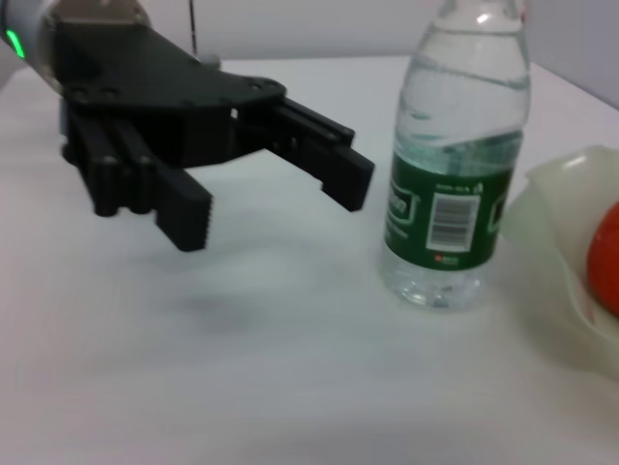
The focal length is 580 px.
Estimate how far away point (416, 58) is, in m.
0.268
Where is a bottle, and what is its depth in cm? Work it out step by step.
Pixel: (456, 194)
Edges: (393, 140), (516, 161)
Apparent size = √((516 − 393)² + (161 − 140)²) = 125 px
True size ≈ 5.8 cm
Distance from the camera = focal length × true size ÷ apparent size = 580 × 5.8 ÷ 125 = 26.9 cm
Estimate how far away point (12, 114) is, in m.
0.524
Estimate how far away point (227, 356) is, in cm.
27.9
